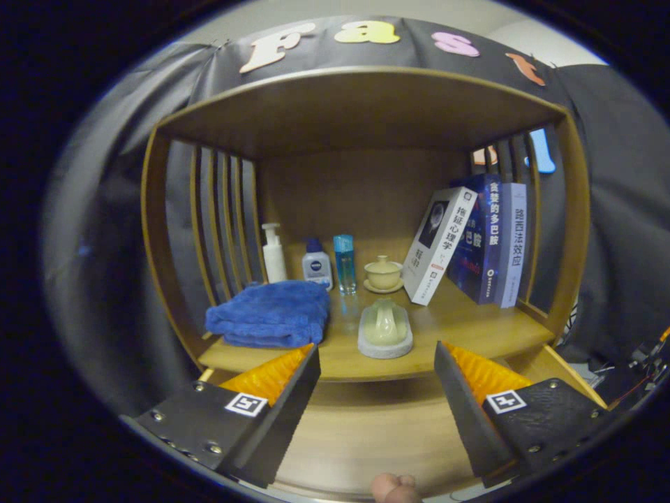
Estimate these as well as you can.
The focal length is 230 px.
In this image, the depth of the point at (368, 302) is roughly 42.4 cm.
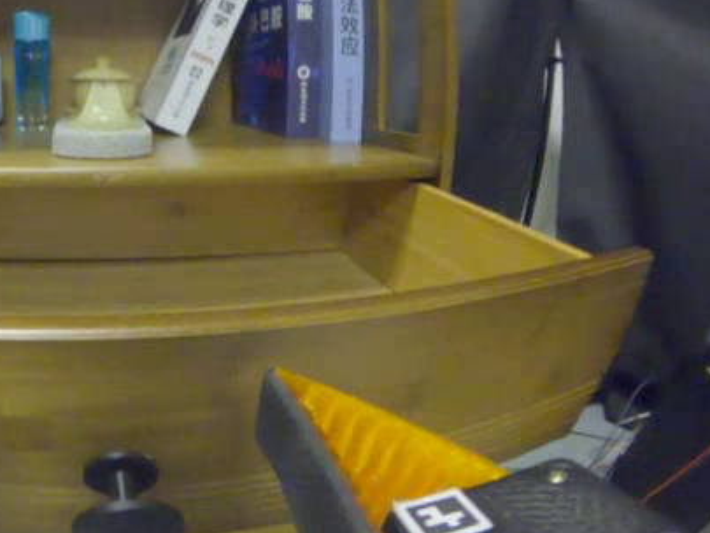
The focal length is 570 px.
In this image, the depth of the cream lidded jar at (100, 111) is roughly 35.7 cm.
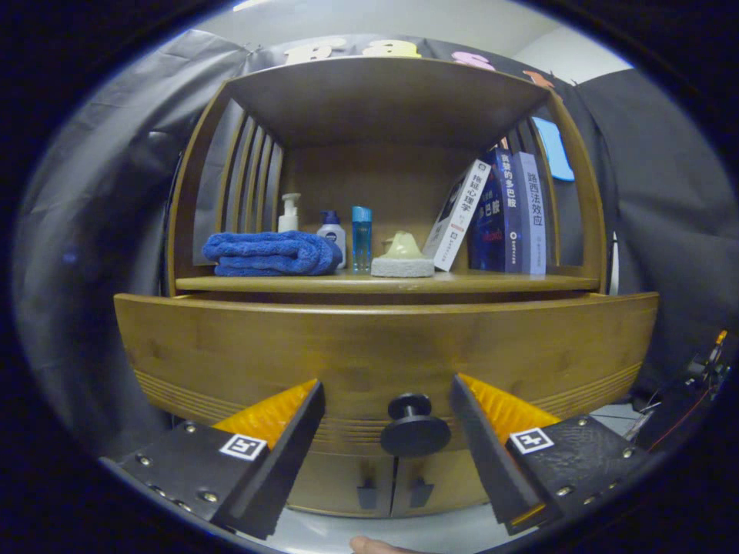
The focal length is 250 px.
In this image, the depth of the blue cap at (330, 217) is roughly 51.2 cm.
